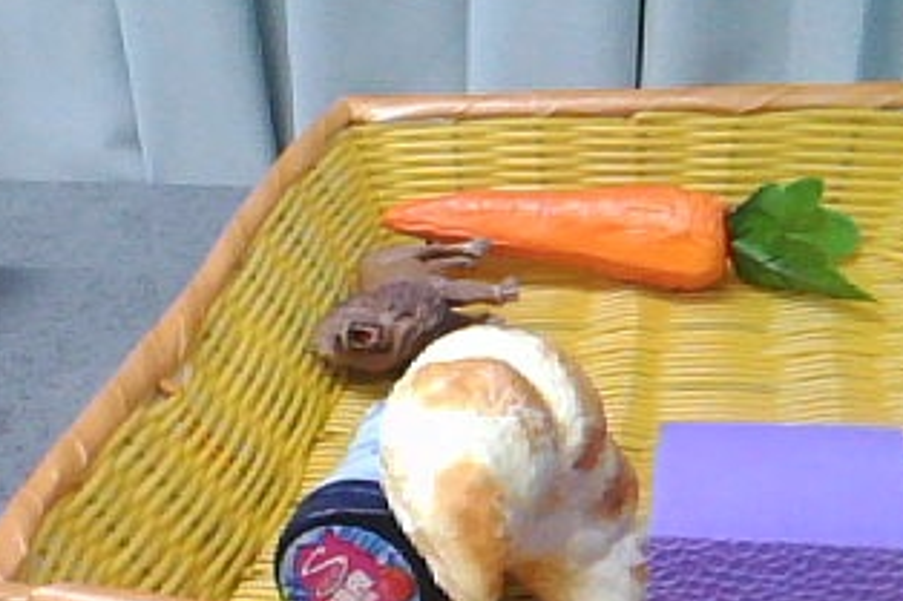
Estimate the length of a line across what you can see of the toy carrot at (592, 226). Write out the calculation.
Real size ≈ 19.1 cm
Edges: (383, 216), (857, 240)
Size in the image = √((857 - 383)² + (240 - 216)²) = 475 px
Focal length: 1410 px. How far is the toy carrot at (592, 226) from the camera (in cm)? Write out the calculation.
Distance = focal length · real size / size in the image = 1410 · 19.1 / 475 = 56.7 cm
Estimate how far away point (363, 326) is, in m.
0.522
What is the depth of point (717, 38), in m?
0.696
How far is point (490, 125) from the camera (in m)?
0.614
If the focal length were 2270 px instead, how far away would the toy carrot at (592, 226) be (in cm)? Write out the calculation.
Distance = focal length · real size / size in the image = 2270 · 19.1 / 475 = 91.3 cm
